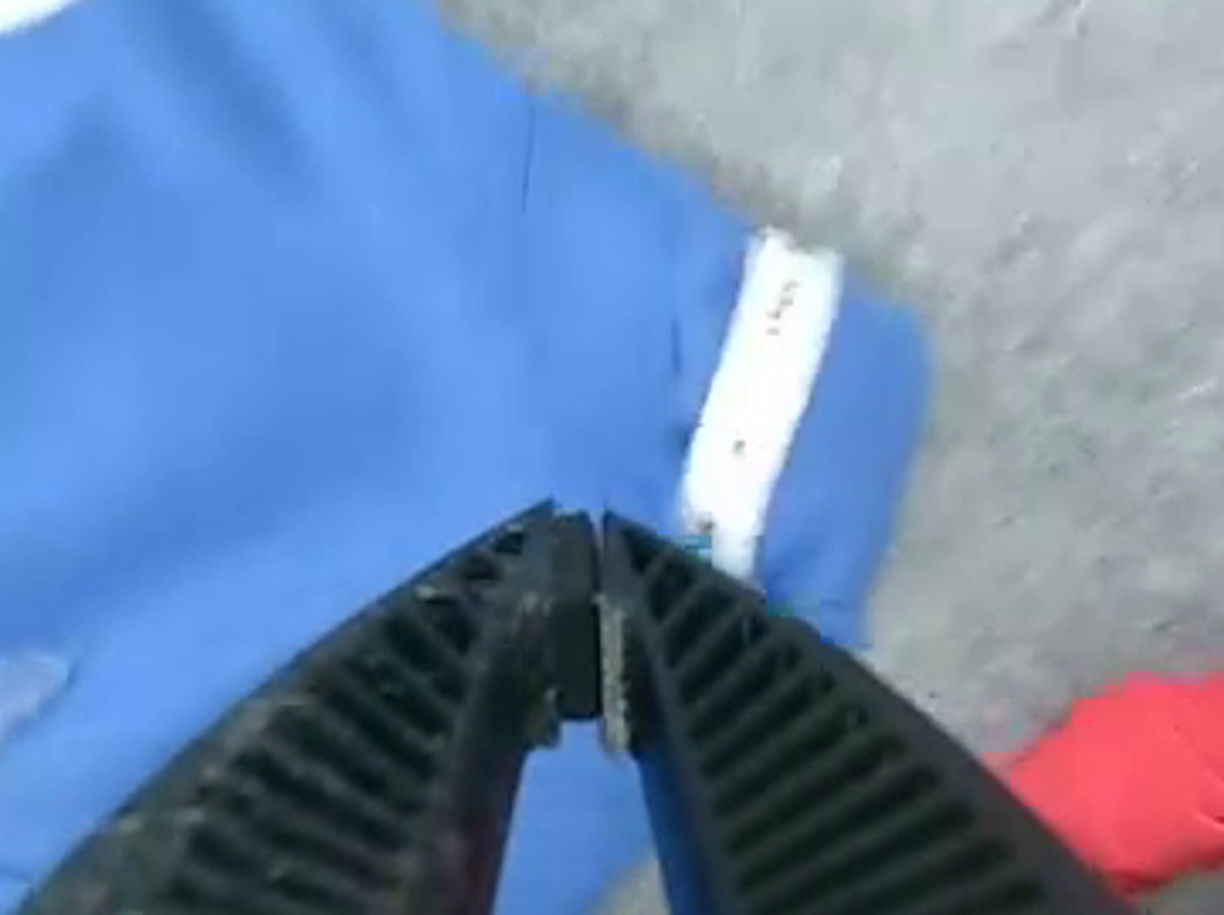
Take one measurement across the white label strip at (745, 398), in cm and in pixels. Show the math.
Actual span ≈ 1.4 cm
Edges: (709, 388), (800, 415)
Span in pixels = √((800 - 709)² + (415 - 388)²) = 95 px
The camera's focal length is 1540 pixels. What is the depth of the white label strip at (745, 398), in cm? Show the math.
Distance from the camera = focal length · actual span / span in pixels = 1540 · 1.4 / 95 = 22.7 cm
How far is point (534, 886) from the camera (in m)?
0.225
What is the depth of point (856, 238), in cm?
22.0
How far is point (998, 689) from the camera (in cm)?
24.0
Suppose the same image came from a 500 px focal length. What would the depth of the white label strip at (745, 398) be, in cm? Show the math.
Distance from the camera = focal length · actual span / span in pixels = 500 · 1.4 / 95 = 7.4 cm
